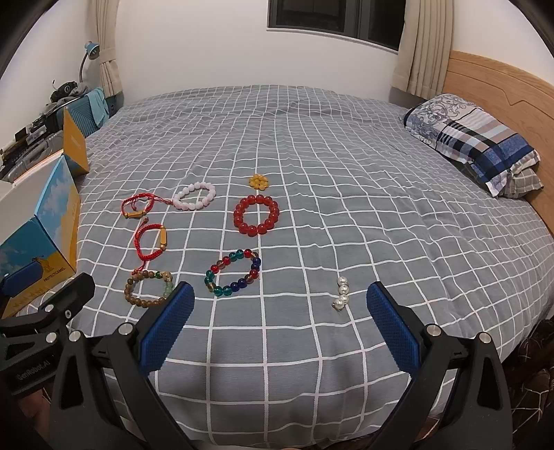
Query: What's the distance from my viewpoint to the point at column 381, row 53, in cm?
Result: 86.0 cm
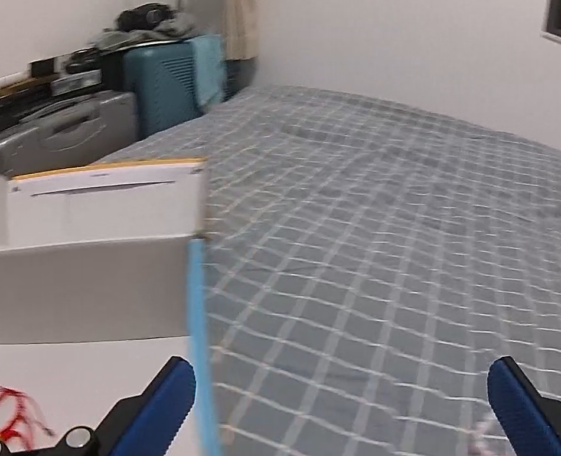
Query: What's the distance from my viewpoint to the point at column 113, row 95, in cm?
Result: 87.8 cm
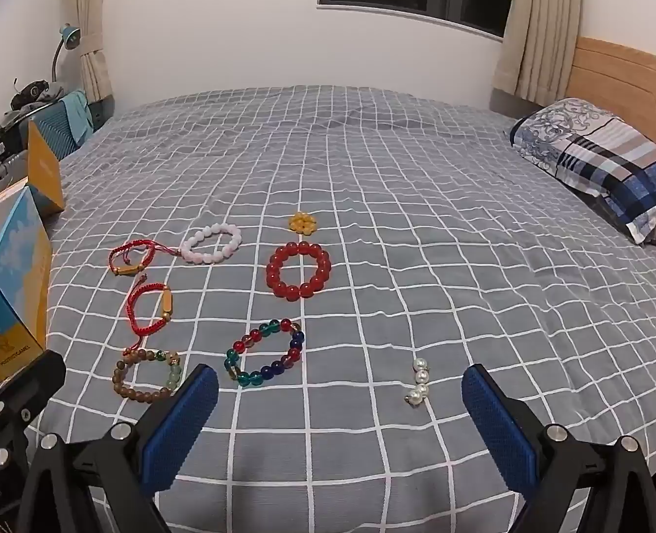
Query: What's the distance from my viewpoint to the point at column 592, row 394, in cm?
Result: 18.8 cm
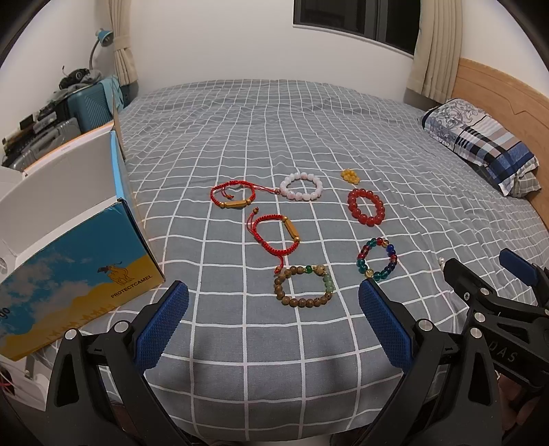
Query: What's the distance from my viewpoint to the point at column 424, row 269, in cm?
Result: 22.5 cm
